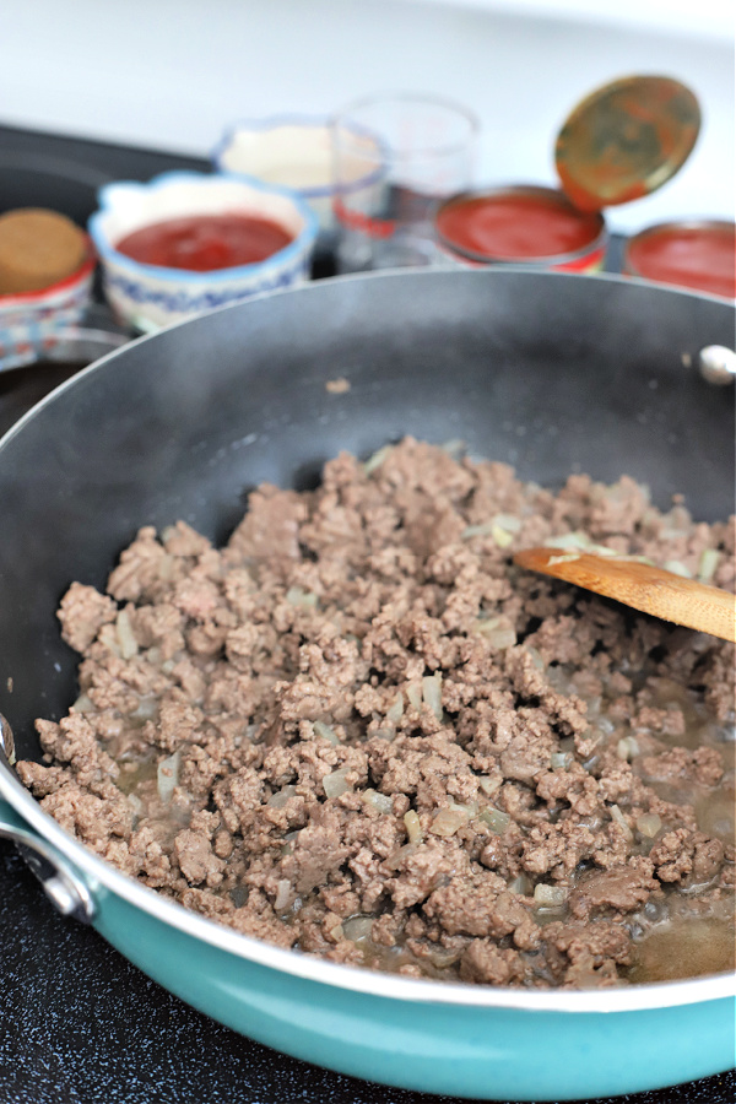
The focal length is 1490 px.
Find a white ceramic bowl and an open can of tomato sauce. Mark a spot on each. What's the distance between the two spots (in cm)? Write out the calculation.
White ceramic bowl: at (180, 285), depth ≈ 63.4 cm
Open can of tomato sauce: at (586, 174), depth ≈ 64.1 cm
Gap across the image ≈ 18.0 cm
Depth gap = 64.1 − 63.4 = 0.7 cm
Straight-line distance = √(gap across the image² + depth gap²) = √(18.0² + 0.7²) = 18.0 cm
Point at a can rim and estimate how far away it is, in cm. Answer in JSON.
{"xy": [521, 193], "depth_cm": 66.6}
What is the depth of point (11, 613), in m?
0.508
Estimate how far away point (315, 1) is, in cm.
73.2
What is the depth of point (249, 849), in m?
0.494
